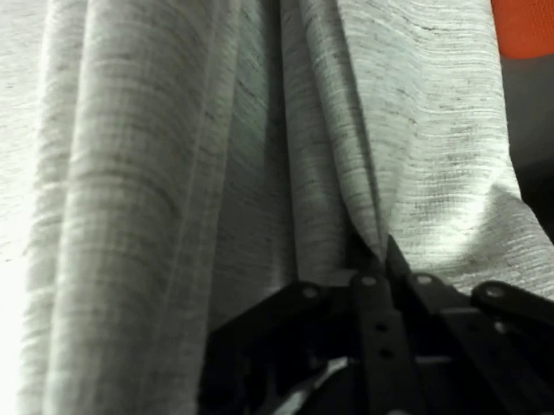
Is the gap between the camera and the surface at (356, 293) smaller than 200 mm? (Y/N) Y
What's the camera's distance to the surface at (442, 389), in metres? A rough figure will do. Depth: 0.09 m.
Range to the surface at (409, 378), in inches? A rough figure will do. Estimated at 3 in.
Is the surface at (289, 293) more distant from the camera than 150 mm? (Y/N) N
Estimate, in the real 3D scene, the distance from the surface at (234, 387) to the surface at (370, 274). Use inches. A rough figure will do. Somewhere around 2 in.
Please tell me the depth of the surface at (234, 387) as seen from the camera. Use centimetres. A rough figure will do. Depth: 9 cm.
